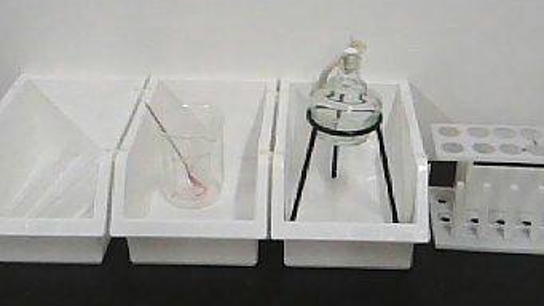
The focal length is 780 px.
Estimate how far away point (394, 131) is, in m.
0.950
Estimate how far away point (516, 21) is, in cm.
90.7
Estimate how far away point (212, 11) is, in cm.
91.8
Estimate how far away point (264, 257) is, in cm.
80.3
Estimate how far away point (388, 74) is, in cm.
94.1
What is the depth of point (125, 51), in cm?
93.9
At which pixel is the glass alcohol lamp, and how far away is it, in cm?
(345, 99), 86.1 cm
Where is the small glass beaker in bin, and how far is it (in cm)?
(195, 134), 96.3 cm
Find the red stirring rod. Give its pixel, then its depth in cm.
(198, 182), 92.3 cm
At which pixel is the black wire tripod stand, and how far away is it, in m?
(377, 129), 0.957 m
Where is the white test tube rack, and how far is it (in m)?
(527, 188), 0.861 m
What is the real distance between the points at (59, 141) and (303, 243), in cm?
37.3
